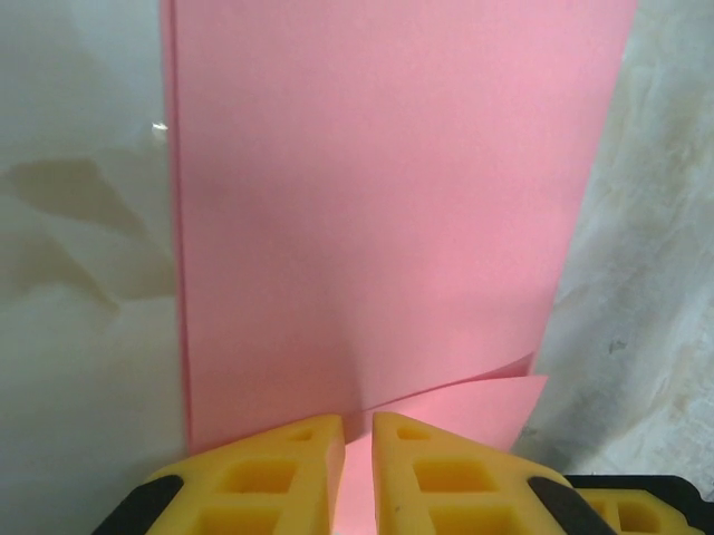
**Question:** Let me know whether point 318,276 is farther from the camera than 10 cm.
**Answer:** nope

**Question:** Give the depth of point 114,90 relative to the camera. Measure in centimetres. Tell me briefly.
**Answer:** Its depth is about 5.4 cm.

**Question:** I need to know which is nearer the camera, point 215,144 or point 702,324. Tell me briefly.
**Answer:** Pretty sure it's point 215,144.

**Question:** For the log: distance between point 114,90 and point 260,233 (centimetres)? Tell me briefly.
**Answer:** Just about 2.7 cm.

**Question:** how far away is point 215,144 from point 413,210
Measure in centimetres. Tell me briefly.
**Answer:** About 3.9 cm apart.

